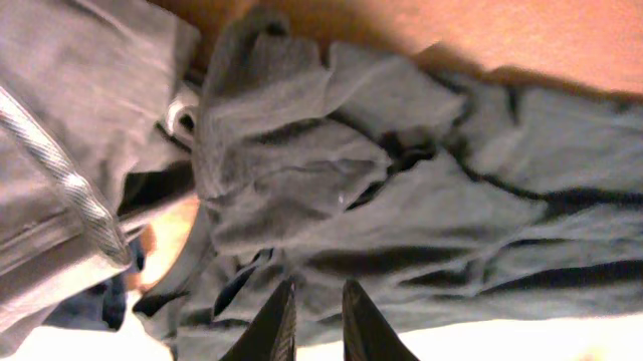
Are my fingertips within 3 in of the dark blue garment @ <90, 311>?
no
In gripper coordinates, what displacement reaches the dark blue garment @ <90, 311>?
5.7 in left; 3.6 in down; 3.0 in forward
